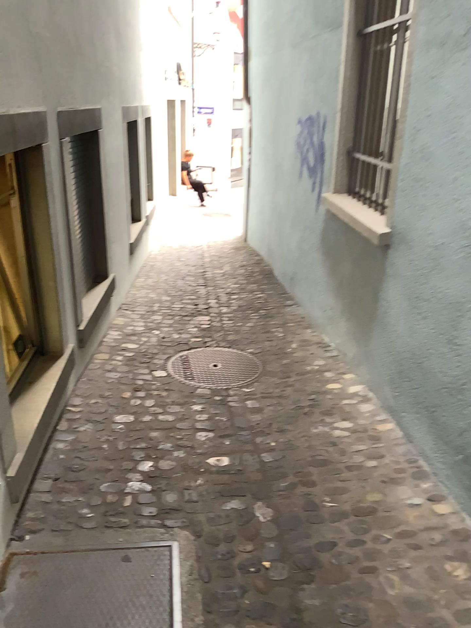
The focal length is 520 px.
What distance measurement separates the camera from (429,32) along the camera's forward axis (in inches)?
98.0

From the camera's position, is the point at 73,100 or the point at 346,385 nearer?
the point at 73,100

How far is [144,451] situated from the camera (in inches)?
105

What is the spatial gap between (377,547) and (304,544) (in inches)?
11.4

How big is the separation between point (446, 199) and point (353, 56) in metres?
1.99

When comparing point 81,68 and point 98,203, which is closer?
point 81,68

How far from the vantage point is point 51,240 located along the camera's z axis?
2.79 metres

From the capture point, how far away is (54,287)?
9.41 feet

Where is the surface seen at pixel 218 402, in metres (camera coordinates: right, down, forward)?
(-0.10, 0.59, 3.23)

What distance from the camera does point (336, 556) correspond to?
2033 millimetres

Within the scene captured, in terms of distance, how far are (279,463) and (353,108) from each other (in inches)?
107

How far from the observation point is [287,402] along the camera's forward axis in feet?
10.6

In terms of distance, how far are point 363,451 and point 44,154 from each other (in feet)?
7.29

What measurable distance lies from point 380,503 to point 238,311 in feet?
9.03

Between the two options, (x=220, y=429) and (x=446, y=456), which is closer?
(x=446, y=456)

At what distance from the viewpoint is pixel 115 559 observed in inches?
77.4

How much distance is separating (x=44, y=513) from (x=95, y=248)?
2.40 metres

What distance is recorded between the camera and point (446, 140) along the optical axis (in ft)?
7.66

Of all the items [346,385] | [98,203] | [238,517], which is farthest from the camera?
[98,203]

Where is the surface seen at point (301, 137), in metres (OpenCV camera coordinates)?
(0.64, -1.61, 4.96)

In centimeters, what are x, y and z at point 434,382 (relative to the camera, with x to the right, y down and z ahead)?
(95, 36, 247)

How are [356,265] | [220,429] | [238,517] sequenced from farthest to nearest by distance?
[356,265] → [220,429] → [238,517]

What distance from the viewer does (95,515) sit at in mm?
2197
